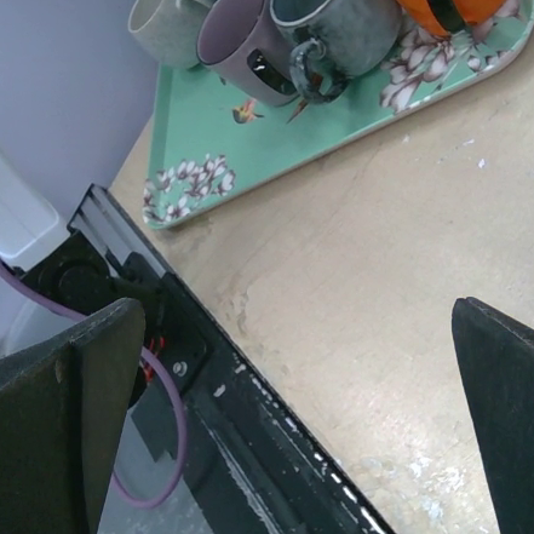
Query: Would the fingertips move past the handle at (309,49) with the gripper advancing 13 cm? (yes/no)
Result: No.
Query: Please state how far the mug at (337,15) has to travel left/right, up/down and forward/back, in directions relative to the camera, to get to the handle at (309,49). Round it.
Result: 2 cm to the left, 2 cm down, 1 cm forward.
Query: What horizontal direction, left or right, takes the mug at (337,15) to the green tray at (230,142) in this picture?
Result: Left.
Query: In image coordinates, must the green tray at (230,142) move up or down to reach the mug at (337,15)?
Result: Up.
